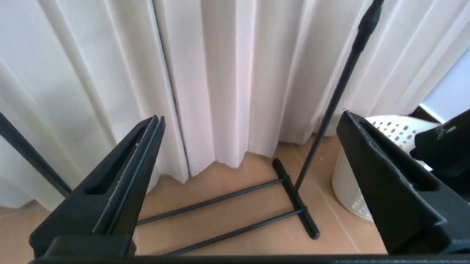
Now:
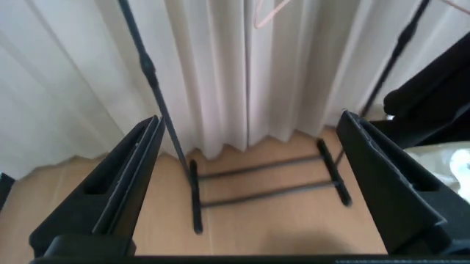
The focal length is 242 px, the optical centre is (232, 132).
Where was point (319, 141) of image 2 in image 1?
[275, 162]
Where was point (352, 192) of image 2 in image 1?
[318, 219]
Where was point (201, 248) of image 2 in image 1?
out of view
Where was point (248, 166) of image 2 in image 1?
[193, 202]
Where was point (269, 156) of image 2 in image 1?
[218, 186]
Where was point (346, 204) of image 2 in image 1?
[313, 236]
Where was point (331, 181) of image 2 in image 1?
[294, 209]
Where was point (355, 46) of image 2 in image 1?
[303, 49]
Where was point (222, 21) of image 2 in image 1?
[124, 12]
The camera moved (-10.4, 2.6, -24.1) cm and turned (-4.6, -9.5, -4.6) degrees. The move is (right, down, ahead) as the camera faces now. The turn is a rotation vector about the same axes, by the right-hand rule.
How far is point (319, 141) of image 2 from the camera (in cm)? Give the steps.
Same point in image 1: (275, 162)
Lens distortion: small
With the camera's turn undone = (275, 162) rotated by (4.6, 9.5, 4.6) degrees = (316, 148)
Shift in y = 148 - 141 = 7 px, too small to triangulate
Estimated depth: about 144.1 cm
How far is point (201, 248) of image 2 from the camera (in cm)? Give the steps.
Same point in image 1: out of view, so can't triangulate
Estimated depth: about 112.4 cm
